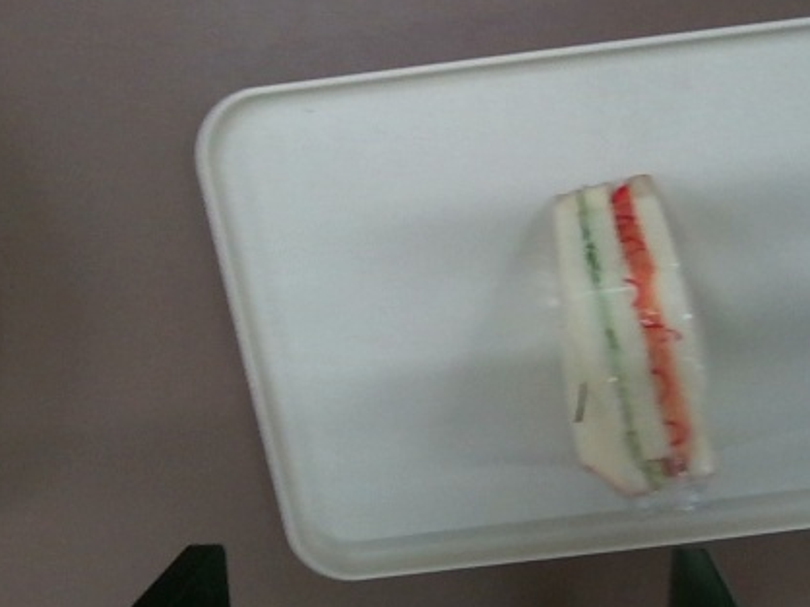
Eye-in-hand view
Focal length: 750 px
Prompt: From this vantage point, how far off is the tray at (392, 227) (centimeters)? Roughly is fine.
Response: roughly 37 centimeters

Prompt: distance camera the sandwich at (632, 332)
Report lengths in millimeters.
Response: roughly 330 millimeters

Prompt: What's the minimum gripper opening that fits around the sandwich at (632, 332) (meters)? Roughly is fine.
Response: roughly 0.06 meters

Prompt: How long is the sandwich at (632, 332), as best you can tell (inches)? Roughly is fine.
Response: roughly 6 inches

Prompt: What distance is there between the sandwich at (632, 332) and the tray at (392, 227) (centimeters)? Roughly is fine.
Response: roughly 13 centimeters

